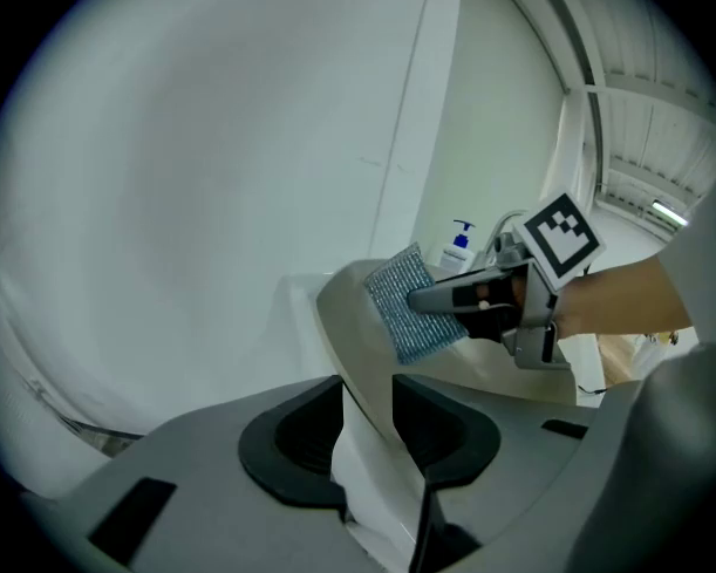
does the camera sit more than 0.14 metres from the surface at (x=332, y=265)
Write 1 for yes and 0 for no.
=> 1
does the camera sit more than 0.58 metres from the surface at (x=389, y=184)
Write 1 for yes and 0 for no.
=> 0
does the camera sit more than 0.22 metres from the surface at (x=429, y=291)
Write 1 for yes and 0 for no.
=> 0
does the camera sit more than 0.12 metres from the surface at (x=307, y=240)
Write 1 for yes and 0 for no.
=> 1
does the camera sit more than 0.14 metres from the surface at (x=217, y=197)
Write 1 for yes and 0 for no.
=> 1
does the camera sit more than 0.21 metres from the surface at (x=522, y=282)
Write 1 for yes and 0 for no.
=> 0
